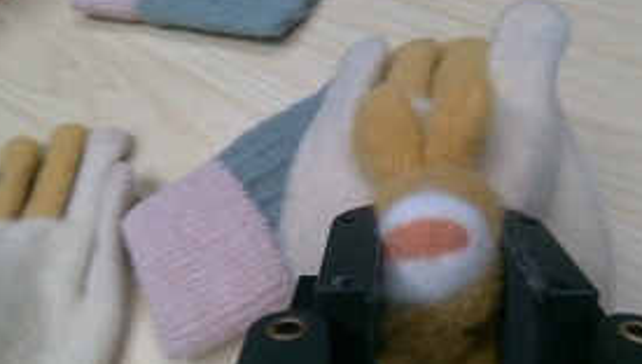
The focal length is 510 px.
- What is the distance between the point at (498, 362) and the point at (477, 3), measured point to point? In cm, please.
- Best guess: 25 cm.
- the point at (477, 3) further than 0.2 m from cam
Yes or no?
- Yes
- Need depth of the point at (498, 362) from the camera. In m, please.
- That's 0.08 m.
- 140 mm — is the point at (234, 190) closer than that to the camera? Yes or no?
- No
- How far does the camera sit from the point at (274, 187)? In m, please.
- Close to 0.22 m.
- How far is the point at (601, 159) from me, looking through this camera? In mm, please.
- Maybe 213 mm.
